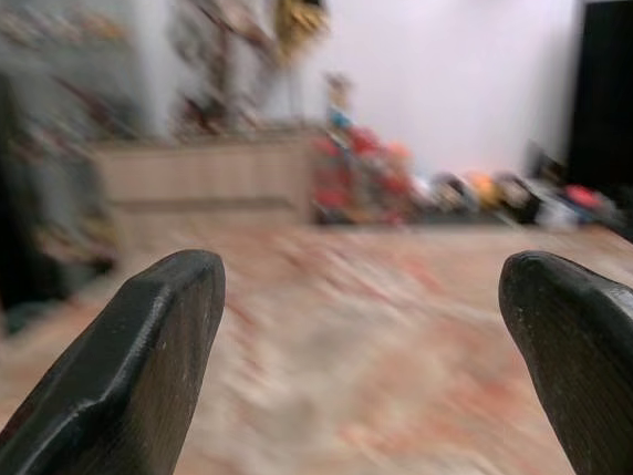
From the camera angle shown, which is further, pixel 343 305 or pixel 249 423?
pixel 343 305

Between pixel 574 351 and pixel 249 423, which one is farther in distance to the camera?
pixel 249 423

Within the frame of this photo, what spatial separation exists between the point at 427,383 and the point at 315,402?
0.375 ft

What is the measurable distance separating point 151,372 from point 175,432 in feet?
0.061

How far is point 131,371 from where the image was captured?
0.060 m

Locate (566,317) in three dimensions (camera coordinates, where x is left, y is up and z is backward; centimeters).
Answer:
(-4.3, -1.4, -7.6)

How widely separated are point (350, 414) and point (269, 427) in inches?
2.89

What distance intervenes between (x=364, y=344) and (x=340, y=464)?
0.596 ft

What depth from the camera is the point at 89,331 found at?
6.8cm

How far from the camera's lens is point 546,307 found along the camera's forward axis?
82 mm

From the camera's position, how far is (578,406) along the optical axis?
0.073m

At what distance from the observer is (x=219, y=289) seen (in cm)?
10.4

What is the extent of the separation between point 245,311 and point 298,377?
0.574ft

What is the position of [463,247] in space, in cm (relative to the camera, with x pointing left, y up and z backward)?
(-28.2, -1.9, -85.1)

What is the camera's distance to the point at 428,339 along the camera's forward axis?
1.727ft

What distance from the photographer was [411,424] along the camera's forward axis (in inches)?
15.39

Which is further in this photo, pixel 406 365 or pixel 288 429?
pixel 406 365

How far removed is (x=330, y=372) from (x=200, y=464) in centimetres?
15.9

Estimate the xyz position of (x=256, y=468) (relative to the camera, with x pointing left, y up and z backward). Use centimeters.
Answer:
(4.7, -18.1, -35.2)

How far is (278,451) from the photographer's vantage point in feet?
1.212

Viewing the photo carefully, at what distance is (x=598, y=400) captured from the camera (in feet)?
0.222

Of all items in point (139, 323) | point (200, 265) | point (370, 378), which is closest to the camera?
point (139, 323)

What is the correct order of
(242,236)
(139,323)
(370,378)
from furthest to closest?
(242,236) > (370,378) > (139,323)
